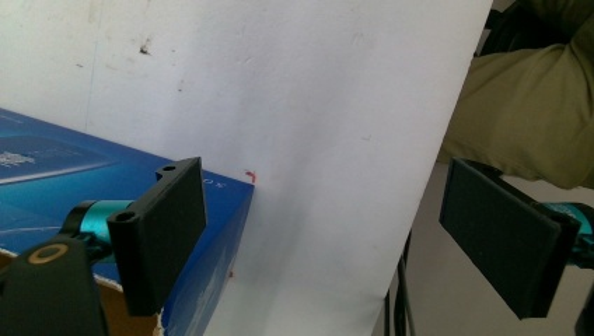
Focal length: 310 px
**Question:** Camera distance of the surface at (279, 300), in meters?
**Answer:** 0.283 m

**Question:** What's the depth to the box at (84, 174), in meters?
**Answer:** 0.191 m

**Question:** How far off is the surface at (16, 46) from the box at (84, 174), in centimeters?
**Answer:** 16.0 cm

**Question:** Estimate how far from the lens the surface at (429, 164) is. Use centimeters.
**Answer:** 25.3 cm

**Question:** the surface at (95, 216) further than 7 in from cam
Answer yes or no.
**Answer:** No

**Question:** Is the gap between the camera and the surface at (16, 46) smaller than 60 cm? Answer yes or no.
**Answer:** Yes

